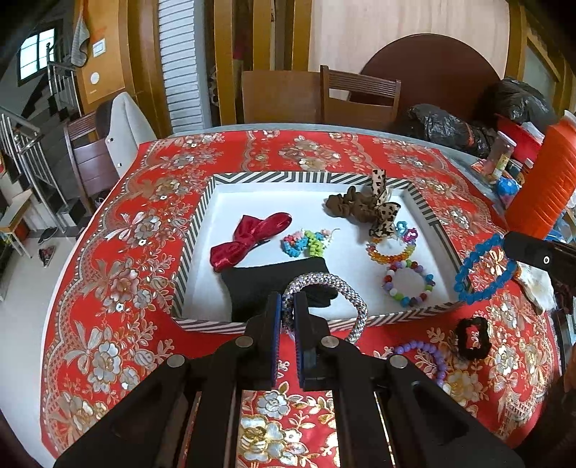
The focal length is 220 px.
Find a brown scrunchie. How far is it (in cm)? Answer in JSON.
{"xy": [356, 207], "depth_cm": 29.2}
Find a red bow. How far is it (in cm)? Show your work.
Location: (248, 239)
Edges: (210, 261), (278, 212)
Size in pixels = sqrt((278 - 210)^2 + (261 - 212)^2) = 84 px
True size ≈ 10.0 cm
Distance = focal length * true size / size in pixels = 220 * 10.0 / 84 = 26.2 cm
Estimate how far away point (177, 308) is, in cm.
18.1
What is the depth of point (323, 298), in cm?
21.3
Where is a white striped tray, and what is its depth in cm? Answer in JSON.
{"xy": [202, 212], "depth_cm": 27.1}
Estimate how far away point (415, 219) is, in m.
0.32
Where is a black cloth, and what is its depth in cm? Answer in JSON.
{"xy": [274, 284], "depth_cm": 20.2}
